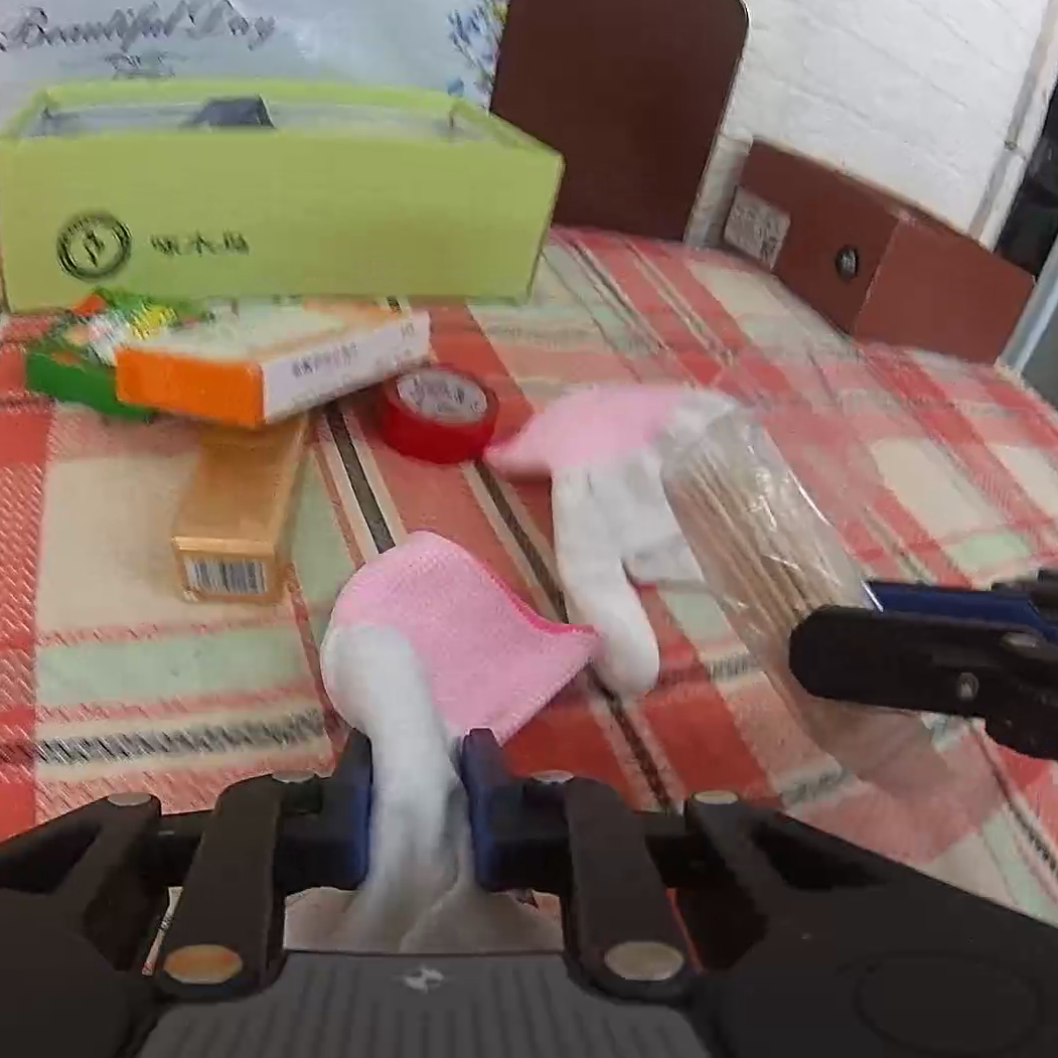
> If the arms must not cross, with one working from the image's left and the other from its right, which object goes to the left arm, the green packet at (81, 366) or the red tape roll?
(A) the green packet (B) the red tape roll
(A) the green packet
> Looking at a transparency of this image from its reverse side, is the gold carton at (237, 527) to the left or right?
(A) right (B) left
(A) right
